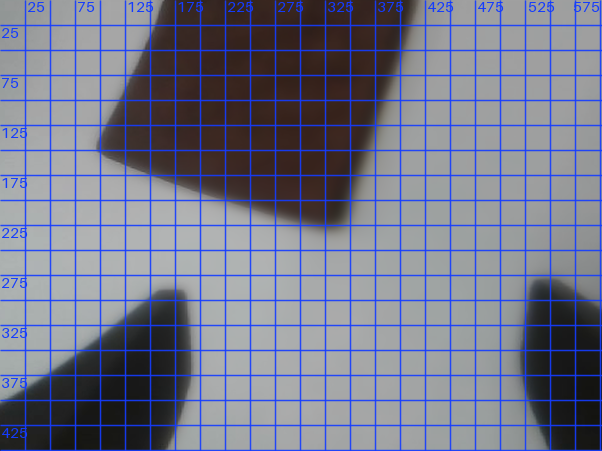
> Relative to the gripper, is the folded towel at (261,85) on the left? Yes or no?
Yes.
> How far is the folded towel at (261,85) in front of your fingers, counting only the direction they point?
249 mm.
